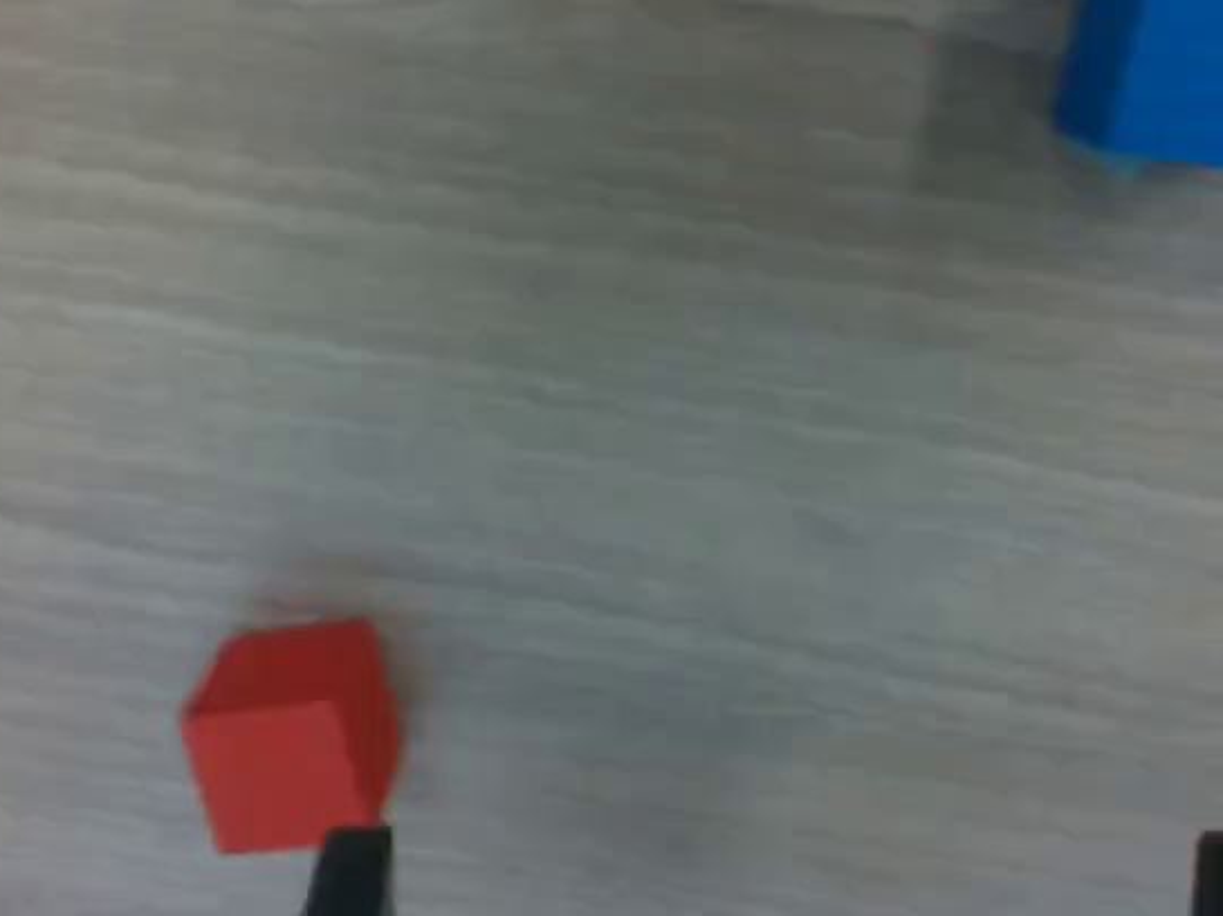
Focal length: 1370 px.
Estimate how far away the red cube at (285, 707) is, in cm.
22.0
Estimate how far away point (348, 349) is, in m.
0.21
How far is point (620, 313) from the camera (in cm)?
20.6
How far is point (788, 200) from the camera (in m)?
0.20
